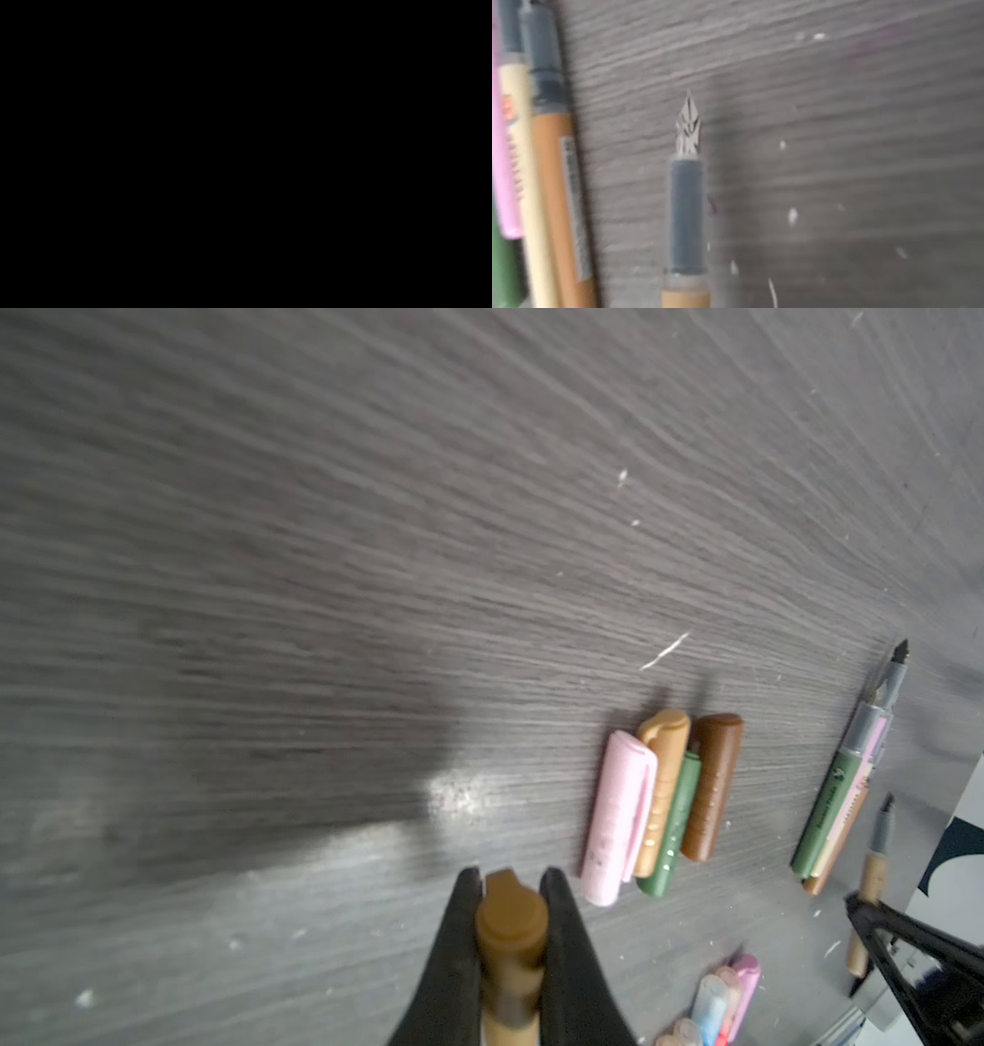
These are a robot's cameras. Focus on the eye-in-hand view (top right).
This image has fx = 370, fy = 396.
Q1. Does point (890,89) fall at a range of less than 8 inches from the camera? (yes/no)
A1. Yes

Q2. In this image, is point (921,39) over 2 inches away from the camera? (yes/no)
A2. Yes

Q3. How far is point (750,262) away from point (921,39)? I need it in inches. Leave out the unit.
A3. 2.5

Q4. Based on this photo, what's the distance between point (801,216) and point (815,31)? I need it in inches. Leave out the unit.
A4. 1.7

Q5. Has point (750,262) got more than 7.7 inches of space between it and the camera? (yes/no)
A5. No

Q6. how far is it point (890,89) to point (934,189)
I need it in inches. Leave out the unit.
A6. 0.9

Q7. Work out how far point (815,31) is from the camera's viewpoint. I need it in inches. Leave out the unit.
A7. 4.0

